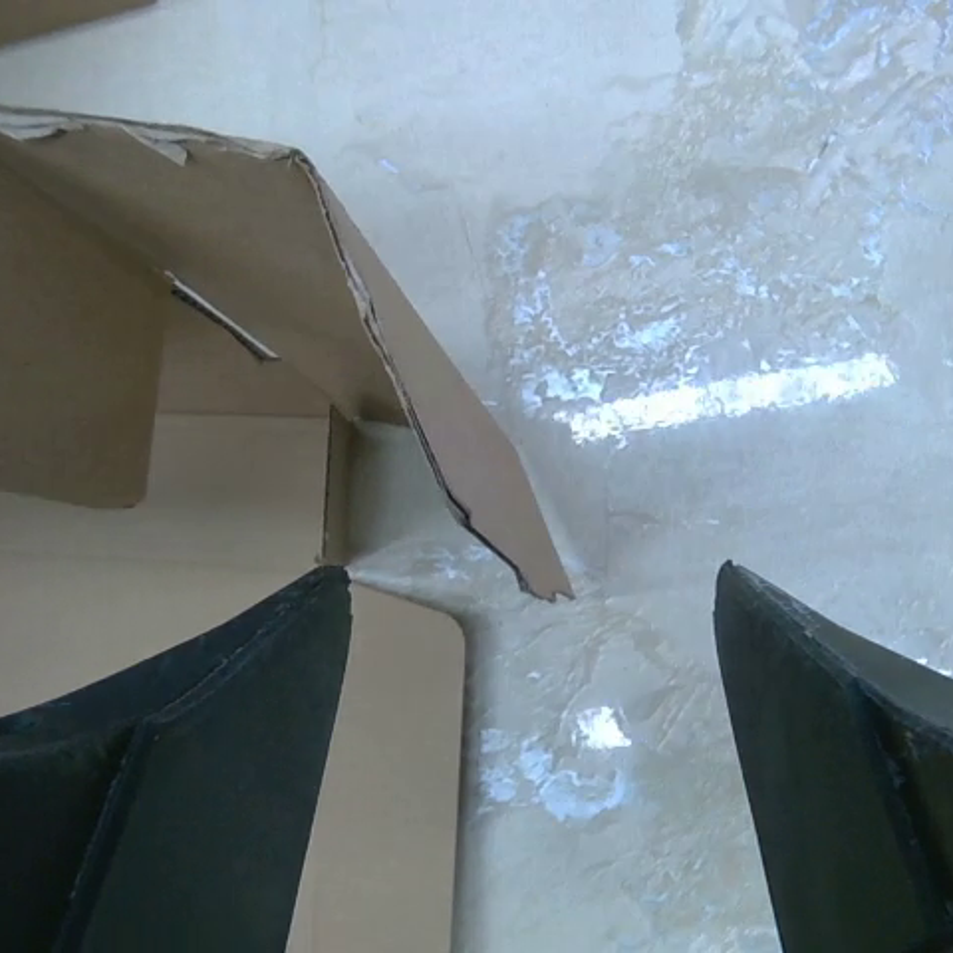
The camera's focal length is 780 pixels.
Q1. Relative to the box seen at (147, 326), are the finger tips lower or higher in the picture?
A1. lower

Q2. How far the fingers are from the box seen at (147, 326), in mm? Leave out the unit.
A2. 108

